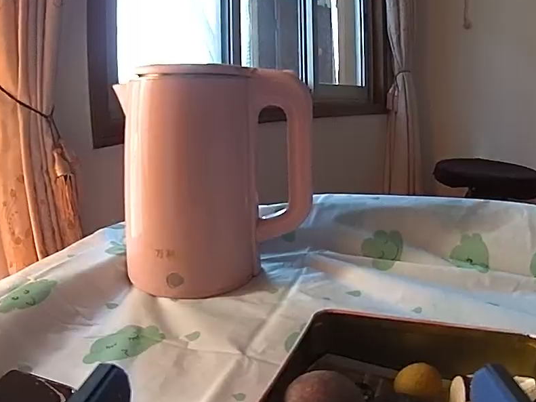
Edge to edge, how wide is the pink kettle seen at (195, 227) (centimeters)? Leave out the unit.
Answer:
17.7
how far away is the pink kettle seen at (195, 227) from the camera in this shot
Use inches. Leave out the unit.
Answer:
14.3
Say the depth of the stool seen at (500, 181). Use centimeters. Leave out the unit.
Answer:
188.7
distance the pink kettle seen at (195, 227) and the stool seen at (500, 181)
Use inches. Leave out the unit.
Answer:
75.2
